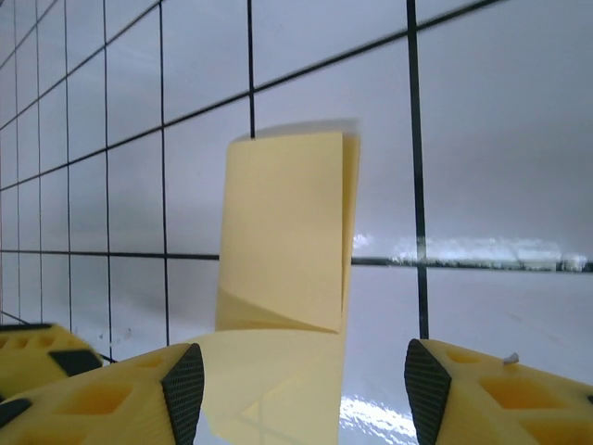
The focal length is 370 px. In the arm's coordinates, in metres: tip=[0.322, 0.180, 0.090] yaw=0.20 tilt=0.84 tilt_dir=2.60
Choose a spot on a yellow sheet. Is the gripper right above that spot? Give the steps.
Yellow sheet: at (272, 352)
Where the gripper would land: (424, 315)
Offset right in the picture ≈ -0.089 m
Offset up in the picture ≈ -0.030 m
Picture right, in the arm's axes = (cos(yaw), sin(yaw)) = (cos(0.20), sin(0.20)) = (0.980, 0.199)
Picture up, in the arm's axes = (-sin(yaw), cos(yaw)) = (-0.199, 0.980)
Move = offset right · picture right + offset up · picture up = -0.089 · (0.980, 0.199) + (-0.030) · (-0.199, 0.980) = (-0.081, -0.047) m
New position = tip + move = (0.322, 0.180) + (-0.081, -0.047) = (0.241, 0.133) m
Distance to move = √((-0.081)² + (-0.047)²) = 0.094 m
Lined up (within 0.02 m)? 0.094 ≥ 0.02, so no
